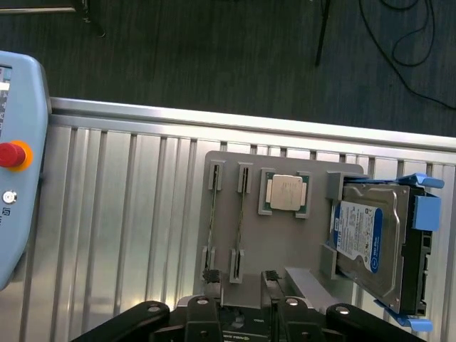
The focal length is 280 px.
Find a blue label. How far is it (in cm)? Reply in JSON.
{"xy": [379, 215], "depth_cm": 25.1}
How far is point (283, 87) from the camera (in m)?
1.227
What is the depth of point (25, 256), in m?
0.364
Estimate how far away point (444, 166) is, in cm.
37.7
